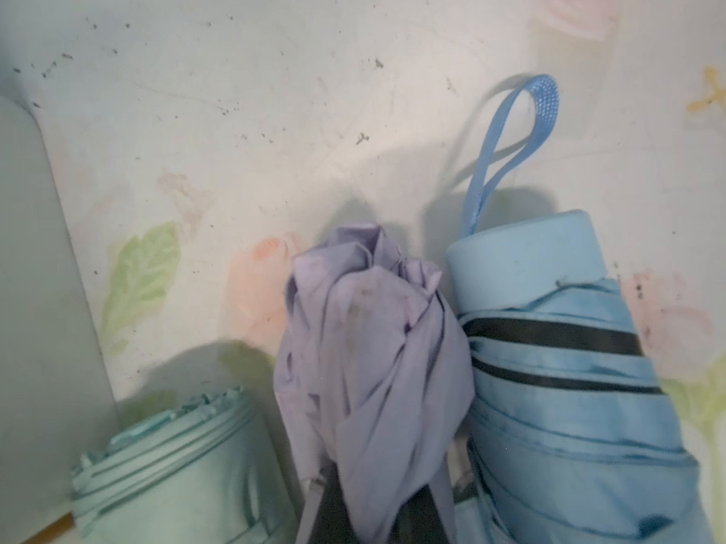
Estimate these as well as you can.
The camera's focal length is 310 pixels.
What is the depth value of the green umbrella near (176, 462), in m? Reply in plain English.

The depth of the green umbrella near (176, 462) is 0.104 metres.

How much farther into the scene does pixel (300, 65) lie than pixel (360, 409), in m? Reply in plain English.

Along the optical axis, pixel (300, 65) is offset behind pixel (360, 409) by 0.074 metres.

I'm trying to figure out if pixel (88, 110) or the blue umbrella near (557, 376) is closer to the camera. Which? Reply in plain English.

Measured from the camera, the closer of pixel (88, 110) and the blue umbrella near (557, 376) is the blue umbrella near (557, 376).

